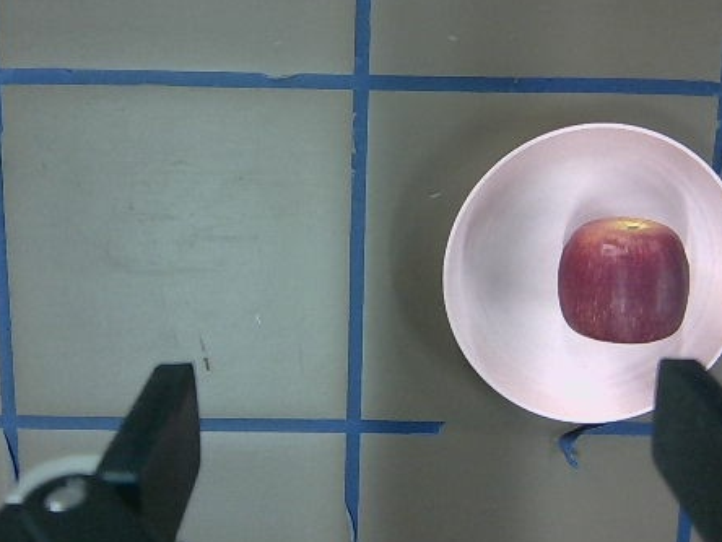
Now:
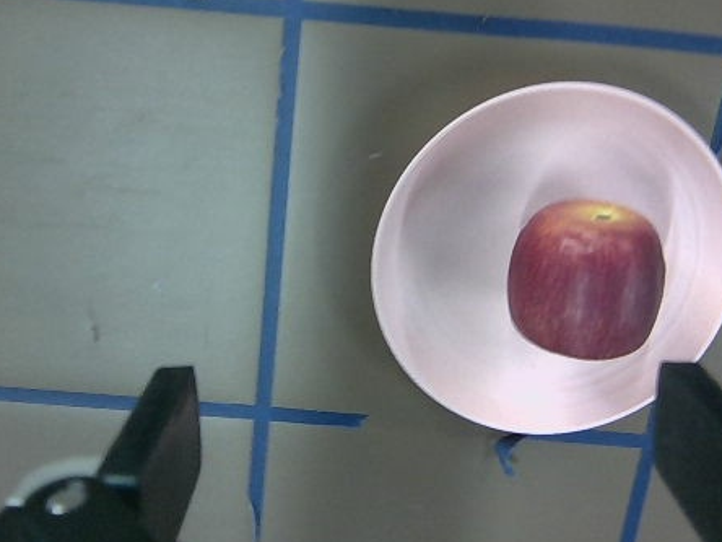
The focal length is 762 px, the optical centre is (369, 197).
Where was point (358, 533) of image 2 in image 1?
[441, 533]
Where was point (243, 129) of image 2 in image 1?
[325, 181]
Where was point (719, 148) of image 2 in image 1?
[720, 170]
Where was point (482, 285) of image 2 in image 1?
[534, 298]
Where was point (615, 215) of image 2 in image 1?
[642, 225]
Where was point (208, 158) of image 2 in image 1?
[298, 207]
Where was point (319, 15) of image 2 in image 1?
[382, 86]
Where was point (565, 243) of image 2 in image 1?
[604, 247]
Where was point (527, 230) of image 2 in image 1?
[571, 242]
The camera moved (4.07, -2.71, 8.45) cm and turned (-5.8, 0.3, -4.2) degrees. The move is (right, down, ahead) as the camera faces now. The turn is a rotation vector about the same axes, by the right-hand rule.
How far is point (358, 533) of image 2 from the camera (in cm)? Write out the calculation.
Same point in image 1: (441, 533)
Lens distortion: small
Corrected for the turn = (441, 533) rotated by (5.8, -0.3, 4.2) degrees = (413, 448)
Shift in y = 448 - 533 = -85 px
Pixels from centre = 448 - 197 = 251 px
Depth = (focal length · move down - pixels from centre · move ahead) / shift = (762 · (-2.71) - 251 · 8.45) / (-85) = (-2065.02 - 2120.95) / (-85) = -4185.97 / (-85) = 49.2 cm
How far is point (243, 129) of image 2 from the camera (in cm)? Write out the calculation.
Same point in image 1: (325, 181)
Lens distortion: small
Corrected for the turn = (325, 181) rotated by (5.8, -0.3, 4.2) degrees = (325, 100)
Shift in x = 325 - 243 = 82 px
Pixels from centre = 325 - 369 = -44 px
Depth = (focal length · move right - pixels from centre · move ahead) / shift = (762 · 4.07 - (-44) · 8.45) / 82 = (3101.34 - (-371.8)) / 82 = 3473.14 / 82 = 42.4 cm
